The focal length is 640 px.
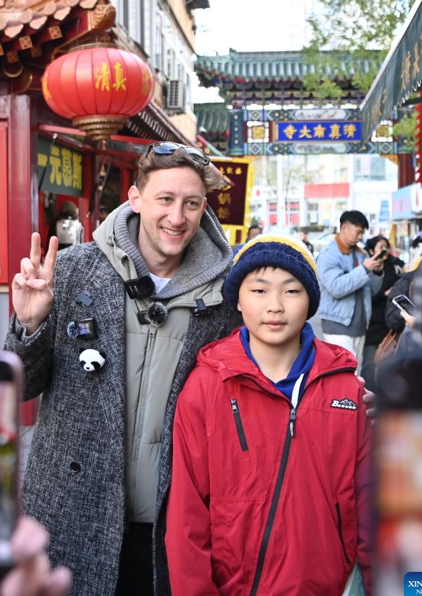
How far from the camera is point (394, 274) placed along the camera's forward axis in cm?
594

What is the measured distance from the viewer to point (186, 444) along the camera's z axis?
1.72m

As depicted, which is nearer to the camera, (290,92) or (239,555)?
(239,555)

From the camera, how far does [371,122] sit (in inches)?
220

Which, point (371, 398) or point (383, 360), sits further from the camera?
point (371, 398)

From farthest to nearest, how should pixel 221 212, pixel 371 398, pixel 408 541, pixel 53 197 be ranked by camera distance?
pixel 221 212, pixel 53 197, pixel 371 398, pixel 408 541

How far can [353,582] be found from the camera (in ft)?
5.18

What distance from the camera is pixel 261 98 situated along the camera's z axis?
21.7 meters

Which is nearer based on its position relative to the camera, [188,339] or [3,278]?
[188,339]

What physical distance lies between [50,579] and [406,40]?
381 cm

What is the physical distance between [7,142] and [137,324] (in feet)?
14.6

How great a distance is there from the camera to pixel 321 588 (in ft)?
5.16

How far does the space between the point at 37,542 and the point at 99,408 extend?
124 centimetres

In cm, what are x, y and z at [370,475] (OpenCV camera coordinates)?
(16, 18, 64)

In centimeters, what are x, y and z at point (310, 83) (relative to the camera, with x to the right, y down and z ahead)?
(215, -464, 1363)

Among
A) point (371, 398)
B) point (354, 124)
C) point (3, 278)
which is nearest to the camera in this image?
point (371, 398)

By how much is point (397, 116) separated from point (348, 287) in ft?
50.1

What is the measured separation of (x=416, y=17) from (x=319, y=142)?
16398 millimetres

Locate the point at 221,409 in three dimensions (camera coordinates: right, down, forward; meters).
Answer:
(0.03, 0.29, 1.69)

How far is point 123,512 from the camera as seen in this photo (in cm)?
186

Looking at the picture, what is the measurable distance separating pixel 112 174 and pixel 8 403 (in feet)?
30.2

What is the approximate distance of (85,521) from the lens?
1.90 m

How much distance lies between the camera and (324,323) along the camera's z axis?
5.59 metres
